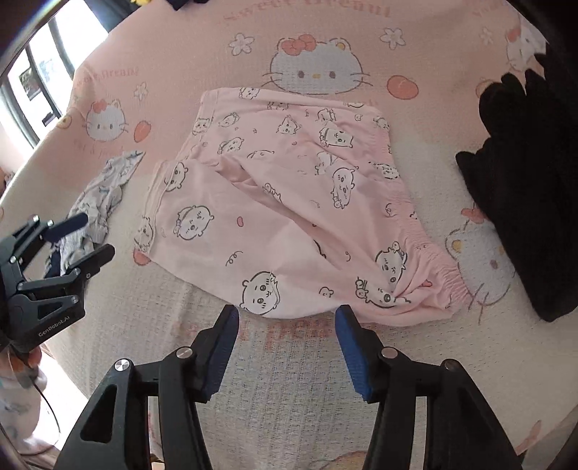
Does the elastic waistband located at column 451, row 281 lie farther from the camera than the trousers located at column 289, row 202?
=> No.
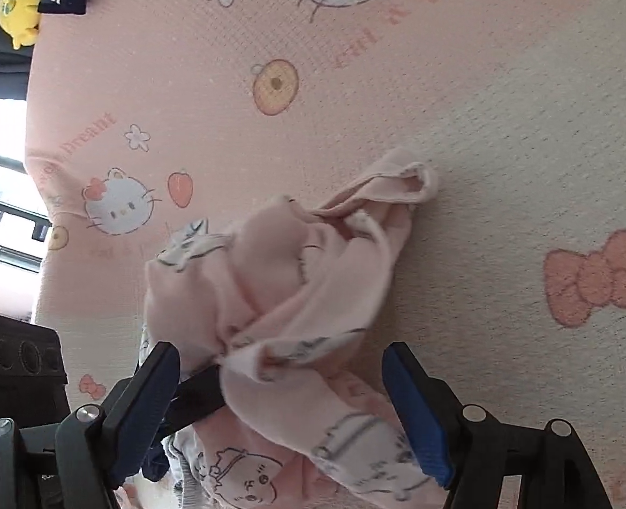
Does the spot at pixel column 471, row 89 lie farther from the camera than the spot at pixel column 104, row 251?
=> No.
